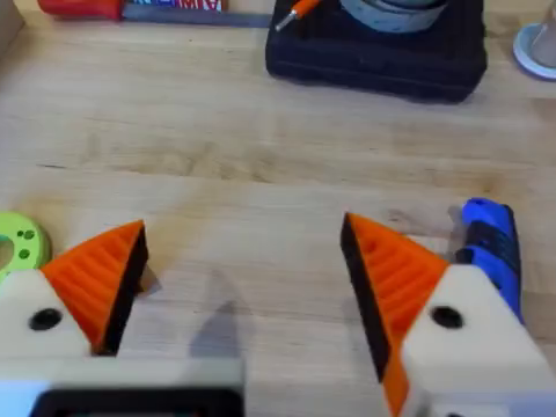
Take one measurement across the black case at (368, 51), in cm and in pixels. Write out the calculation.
Physical size ≈ 22.8 cm
Endpoints: (265, 51), (484, 51)
Size in the image = 484 - 265 = 219 px
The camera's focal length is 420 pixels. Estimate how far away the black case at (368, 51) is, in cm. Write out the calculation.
Distance from the camera = focal length * physical size / size in the image = 420 * 22.8 / 219 = 43.7 cm
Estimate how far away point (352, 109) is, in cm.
48.6
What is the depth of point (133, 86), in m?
0.505
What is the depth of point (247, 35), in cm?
53.7
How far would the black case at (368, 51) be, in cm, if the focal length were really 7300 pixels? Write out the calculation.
Distance from the camera = focal length * physical size / size in the image = 7300 * 22.8 / 219 = 760.0 cm
